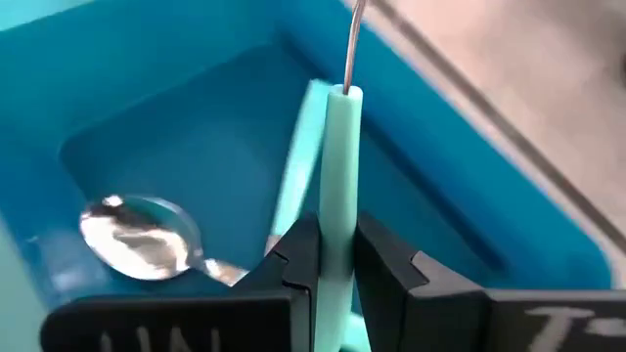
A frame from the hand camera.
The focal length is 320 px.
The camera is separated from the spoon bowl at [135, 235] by 15.7 centimetres.
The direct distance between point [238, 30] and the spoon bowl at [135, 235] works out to 14.9 centimetres.
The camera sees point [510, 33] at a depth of 30.1 centimetres.
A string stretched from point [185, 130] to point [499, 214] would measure 19.5 centimetres.
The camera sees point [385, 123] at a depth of 20.8 centimetres.
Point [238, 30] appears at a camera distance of 22.0 centimetres.
